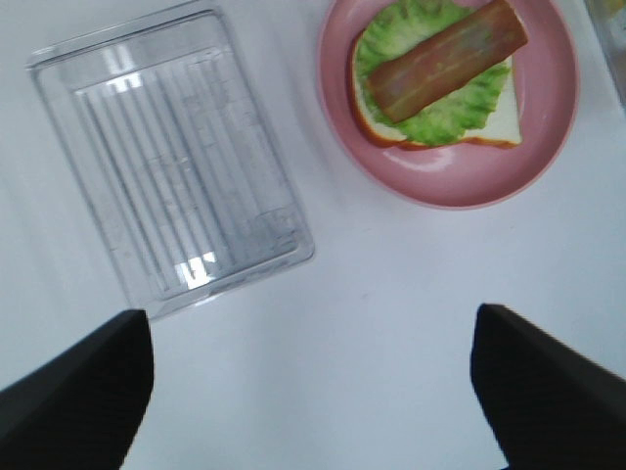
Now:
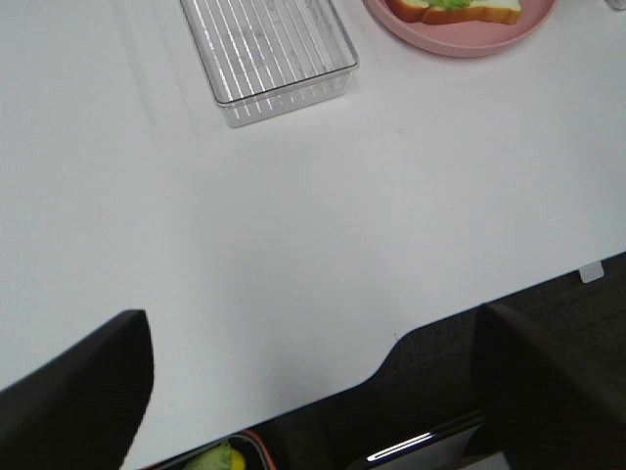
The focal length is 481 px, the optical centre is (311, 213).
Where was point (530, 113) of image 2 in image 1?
[514, 268]
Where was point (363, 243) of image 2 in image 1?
[316, 446]
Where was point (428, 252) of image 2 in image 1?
[387, 450]
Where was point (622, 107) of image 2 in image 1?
[618, 256]
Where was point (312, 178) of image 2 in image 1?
[258, 368]
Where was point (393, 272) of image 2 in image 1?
out of view
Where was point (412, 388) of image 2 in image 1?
hidden
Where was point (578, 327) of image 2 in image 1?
hidden
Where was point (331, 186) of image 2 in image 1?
[280, 377]
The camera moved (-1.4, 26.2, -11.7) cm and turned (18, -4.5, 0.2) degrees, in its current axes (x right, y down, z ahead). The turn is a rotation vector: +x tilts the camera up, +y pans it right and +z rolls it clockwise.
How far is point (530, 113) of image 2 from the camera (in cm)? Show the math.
Match in image 1: (514, 268)
Lens distortion: small
Without the rotation = (514, 268) rotated by (-18, 4.5, -0.2) degrees = (583, 437)
Disparity in y = 437 - 113 = 324 px
Pixels from centre = 437 - 213 = 224 px
Depth = (focal length * move down - pixels from centre * move ahead) / disparity = (481 * 26.2 - 224 * (-11.7)) / 324 = (12602.2 - (-2620.8)) / 324 = 15223 / 324 = 47.0 cm
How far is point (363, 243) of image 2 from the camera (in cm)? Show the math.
Match in image 1: (316, 446)
Lens distortion: small
Without the rotation = (316, 446) rotated by (-18, 4.5, -0.2) degrees = (362, 677)
Disparity in y = 677 - 243 = 434 px
Pixels from centre = 677 - 213 = 464 px
Depth = (focal length * move down - pixels from centre * move ahead) / disparity = (481 * 26.2 - 464 * (-11.7)) / 434 = (12602.2 - (-5428.8)) / 434 = 18031 / 434 = 41.5 cm
